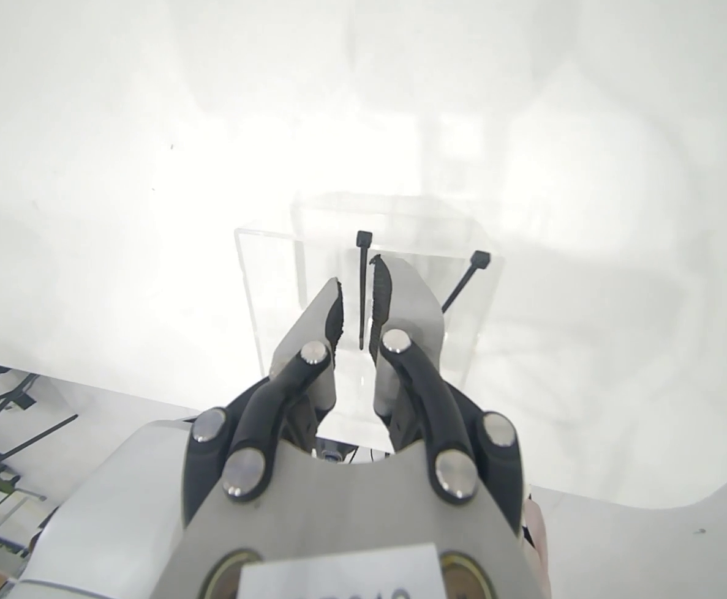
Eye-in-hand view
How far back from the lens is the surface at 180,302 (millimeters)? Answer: 181mm
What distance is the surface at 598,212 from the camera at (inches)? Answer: 4.2in
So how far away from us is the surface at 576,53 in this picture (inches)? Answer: 3.3in
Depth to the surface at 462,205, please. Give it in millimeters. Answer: 115mm
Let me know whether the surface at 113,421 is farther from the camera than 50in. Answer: Yes
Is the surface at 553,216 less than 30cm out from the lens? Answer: Yes
